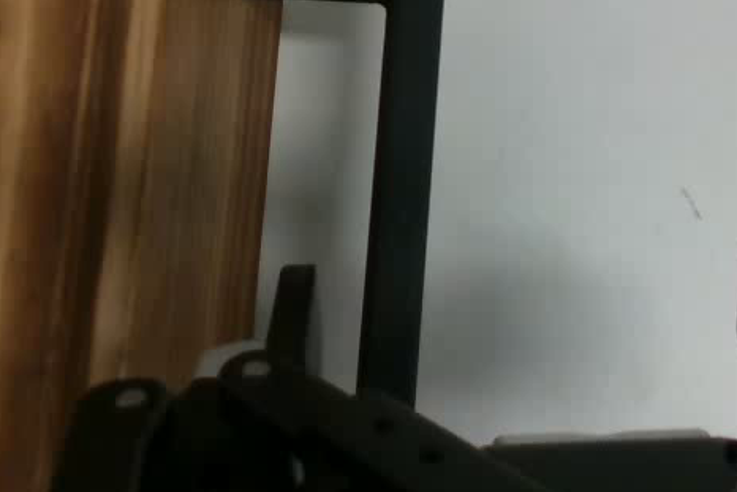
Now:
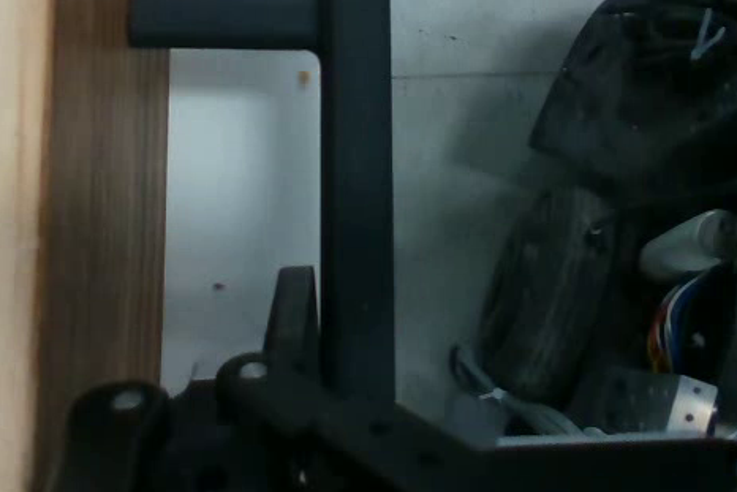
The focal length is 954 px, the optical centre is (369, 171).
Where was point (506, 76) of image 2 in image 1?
out of view
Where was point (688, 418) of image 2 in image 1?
out of view
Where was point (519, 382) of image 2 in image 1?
out of view
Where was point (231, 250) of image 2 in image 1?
out of view
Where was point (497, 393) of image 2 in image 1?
out of view
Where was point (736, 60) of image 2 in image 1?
out of view
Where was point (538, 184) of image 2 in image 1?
out of view
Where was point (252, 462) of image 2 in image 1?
moved
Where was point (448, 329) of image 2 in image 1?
out of view
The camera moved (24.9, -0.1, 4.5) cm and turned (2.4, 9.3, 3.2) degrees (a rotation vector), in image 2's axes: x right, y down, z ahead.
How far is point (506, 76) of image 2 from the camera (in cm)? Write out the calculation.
In image 1: out of view, so can't triangulate
Estimated depth ≈ 78.9 cm
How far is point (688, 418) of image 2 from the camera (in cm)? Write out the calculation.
In image 1: out of view, so can't triangulate
Estimated depth ≈ 48.9 cm
